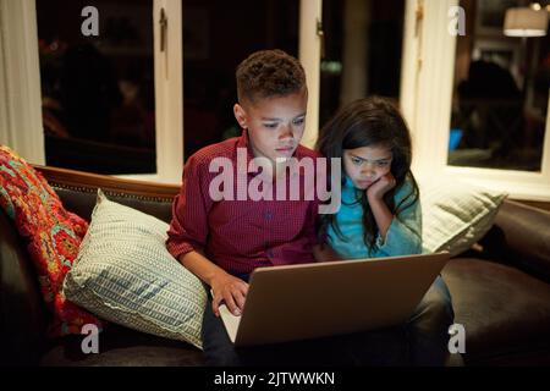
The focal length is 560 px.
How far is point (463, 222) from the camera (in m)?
1.97
